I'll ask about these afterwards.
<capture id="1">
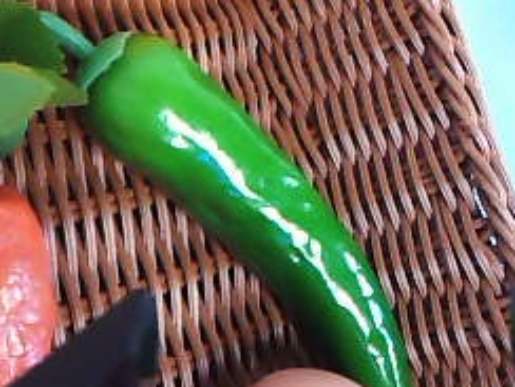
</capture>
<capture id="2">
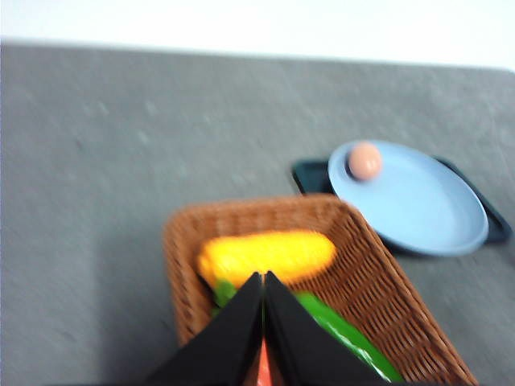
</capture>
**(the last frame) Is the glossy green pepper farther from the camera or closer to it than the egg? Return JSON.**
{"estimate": "closer"}

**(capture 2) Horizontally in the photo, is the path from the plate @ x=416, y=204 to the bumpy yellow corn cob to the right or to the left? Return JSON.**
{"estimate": "left"}

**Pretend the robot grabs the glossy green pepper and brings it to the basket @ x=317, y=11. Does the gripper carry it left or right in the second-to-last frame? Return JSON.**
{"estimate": "right"}

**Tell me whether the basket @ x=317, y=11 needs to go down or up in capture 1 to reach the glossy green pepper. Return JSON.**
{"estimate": "down"}

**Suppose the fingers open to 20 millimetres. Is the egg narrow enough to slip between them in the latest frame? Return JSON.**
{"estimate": false}

